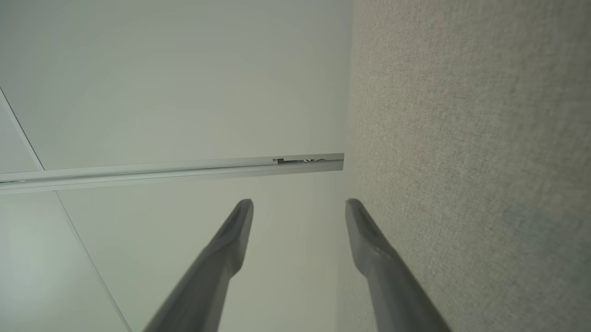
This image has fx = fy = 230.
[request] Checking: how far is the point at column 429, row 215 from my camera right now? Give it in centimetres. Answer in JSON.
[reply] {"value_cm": 16.3}
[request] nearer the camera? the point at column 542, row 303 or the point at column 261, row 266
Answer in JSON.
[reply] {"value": "point at column 542, row 303"}
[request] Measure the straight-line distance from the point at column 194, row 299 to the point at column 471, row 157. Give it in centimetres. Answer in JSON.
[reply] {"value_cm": 15.1}
